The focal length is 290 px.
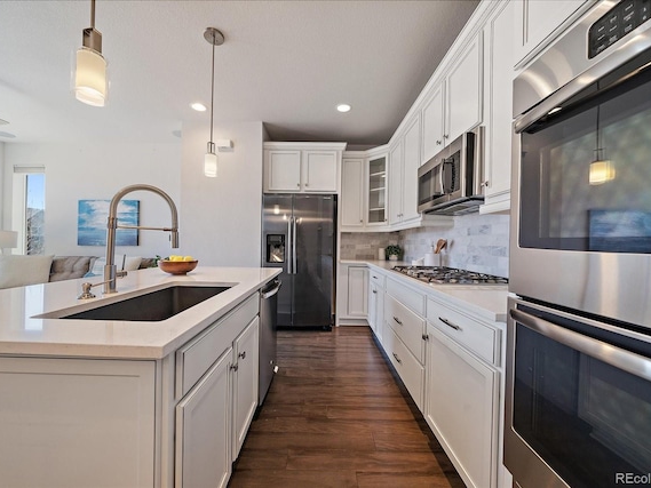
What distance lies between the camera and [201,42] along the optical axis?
2176mm

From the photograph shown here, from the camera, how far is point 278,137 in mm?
4141

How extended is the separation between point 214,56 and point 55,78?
172 cm

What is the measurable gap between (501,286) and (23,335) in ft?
6.04

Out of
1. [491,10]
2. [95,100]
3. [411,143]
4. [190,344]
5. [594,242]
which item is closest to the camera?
[594,242]

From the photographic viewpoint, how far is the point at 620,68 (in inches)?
21.3

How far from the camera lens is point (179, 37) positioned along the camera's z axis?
6.97 ft

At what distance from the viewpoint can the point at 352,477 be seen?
137 centimetres

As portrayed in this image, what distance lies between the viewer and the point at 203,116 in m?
3.43

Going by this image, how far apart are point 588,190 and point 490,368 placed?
68 cm

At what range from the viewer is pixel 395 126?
370cm

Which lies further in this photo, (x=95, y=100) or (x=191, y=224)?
(x=191, y=224)

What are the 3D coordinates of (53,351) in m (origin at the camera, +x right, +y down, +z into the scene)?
(-0.58, 0.23, 0.61)

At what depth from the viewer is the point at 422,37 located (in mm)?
2100

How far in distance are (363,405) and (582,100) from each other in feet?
6.45

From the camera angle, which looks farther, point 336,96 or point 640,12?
point 336,96

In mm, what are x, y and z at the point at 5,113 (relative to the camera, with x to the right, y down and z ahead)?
(-3937, -1603, 3528)

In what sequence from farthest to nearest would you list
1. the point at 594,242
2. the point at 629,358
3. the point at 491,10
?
1. the point at 491,10
2. the point at 594,242
3. the point at 629,358

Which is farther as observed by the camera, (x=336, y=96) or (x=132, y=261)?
(x=132, y=261)

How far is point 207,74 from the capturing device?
259 centimetres

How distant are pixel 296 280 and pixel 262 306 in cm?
192

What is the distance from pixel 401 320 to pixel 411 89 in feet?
7.17

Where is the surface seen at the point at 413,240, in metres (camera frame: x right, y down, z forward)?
(1.13, -0.04, 3.69)
